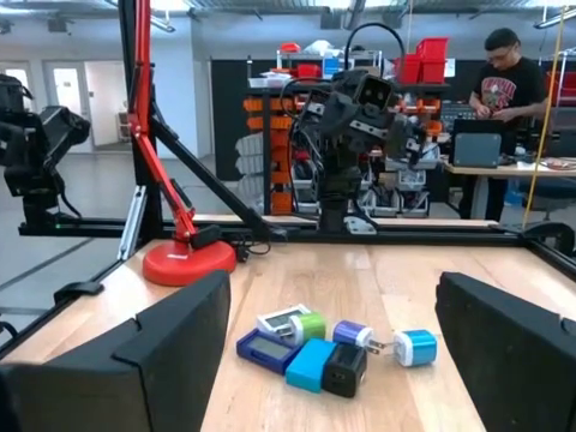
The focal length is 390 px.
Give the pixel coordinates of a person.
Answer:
[513, 82]

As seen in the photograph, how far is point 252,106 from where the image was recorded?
2733mm

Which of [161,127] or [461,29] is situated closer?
[161,127]

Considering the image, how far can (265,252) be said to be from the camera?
27.52 inches

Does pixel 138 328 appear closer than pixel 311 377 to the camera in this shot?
Yes

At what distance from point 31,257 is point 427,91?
285.5 centimetres

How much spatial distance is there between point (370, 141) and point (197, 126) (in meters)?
5.122

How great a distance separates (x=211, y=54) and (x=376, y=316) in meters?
5.322

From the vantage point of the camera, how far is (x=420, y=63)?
7.320 ft

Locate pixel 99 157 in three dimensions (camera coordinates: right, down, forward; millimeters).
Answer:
(-2555, -786, 5300)

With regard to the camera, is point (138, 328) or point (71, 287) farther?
point (71, 287)

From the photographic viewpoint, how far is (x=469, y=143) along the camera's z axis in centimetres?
221.6

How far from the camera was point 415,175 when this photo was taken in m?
2.331

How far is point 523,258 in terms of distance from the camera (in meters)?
0.673

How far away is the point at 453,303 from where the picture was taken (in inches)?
3.72

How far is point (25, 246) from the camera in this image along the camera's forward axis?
2.971 meters

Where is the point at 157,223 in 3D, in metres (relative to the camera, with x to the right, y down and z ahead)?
(-0.252, 0.015, 0.761)

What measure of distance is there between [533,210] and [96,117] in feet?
17.285
